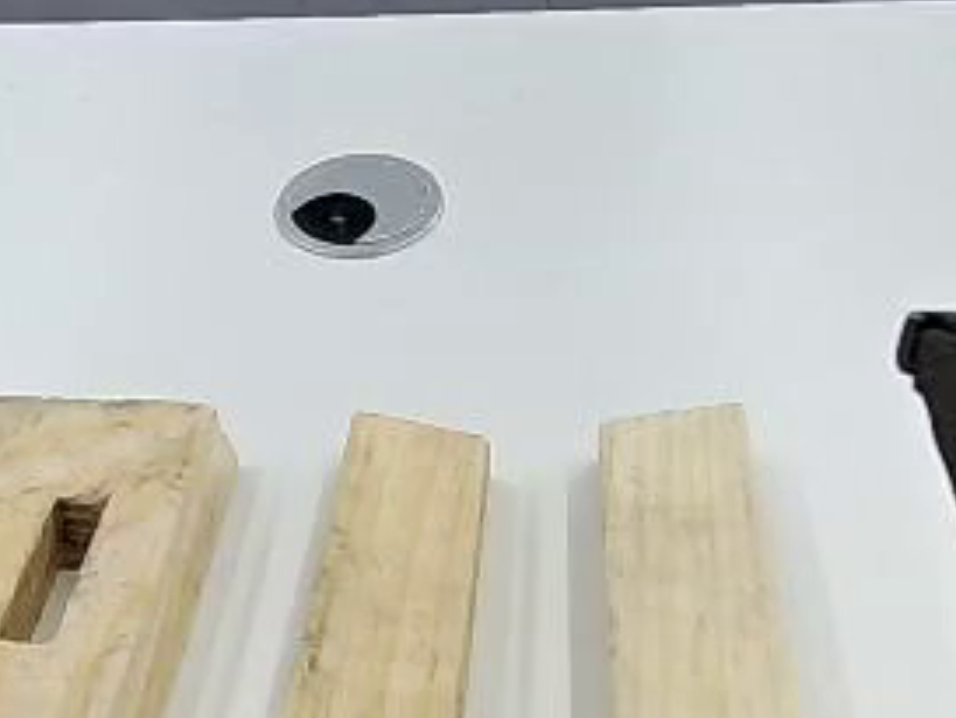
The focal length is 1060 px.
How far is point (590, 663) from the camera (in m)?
0.231
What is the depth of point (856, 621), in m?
0.237
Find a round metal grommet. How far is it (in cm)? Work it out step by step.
Pixel: (355, 204)
Endpoints: (278, 206), (442, 206)
Span in pixels = 442 - 278 = 164 px
True span ~ 5.7 cm
Distance = focal length * true span / span in pixels = 1060 * 5.7 / 164 = 36.8 cm
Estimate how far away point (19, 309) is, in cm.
34.2
